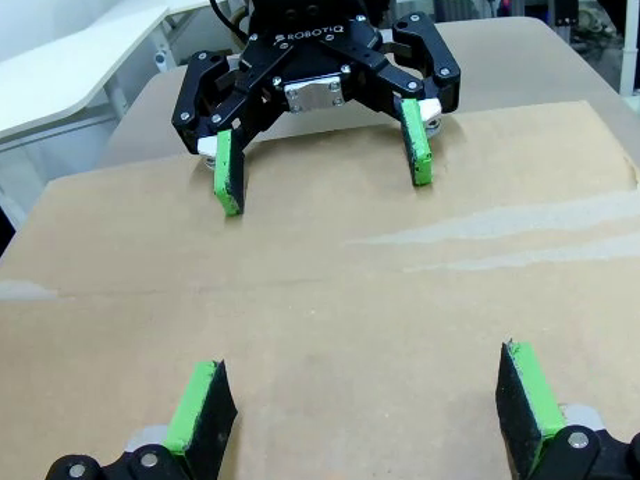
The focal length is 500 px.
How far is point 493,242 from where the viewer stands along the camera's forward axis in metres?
0.198

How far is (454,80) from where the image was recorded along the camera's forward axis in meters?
0.240

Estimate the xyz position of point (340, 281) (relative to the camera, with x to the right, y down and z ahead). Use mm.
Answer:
(8, 16, 198)

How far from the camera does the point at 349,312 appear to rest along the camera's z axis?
18.5 cm

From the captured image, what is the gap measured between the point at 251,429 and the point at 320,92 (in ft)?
0.581

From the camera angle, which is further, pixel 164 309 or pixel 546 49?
pixel 546 49

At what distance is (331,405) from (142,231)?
0.146 metres

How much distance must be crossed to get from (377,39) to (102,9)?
2.212m

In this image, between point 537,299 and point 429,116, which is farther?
point 429,116

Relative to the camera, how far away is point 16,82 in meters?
0.973

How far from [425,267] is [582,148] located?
0.117 metres

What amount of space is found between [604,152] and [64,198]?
1.025 ft

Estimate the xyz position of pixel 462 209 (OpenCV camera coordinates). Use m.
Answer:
(0.063, -0.013, 0.216)

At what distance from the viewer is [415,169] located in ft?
0.750

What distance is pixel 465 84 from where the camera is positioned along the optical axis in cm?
51.9

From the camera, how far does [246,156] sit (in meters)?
0.284

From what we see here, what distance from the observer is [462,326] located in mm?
164

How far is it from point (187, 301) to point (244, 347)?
3.9cm

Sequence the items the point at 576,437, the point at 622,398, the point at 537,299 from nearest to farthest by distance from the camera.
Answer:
the point at 576,437 → the point at 622,398 → the point at 537,299

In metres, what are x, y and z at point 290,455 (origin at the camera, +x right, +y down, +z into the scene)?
(-0.009, 0.063, 0.138)

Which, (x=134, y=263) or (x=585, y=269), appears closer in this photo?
(x=585, y=269)

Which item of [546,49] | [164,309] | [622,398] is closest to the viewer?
[622,398]

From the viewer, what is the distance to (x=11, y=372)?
18.3 cm
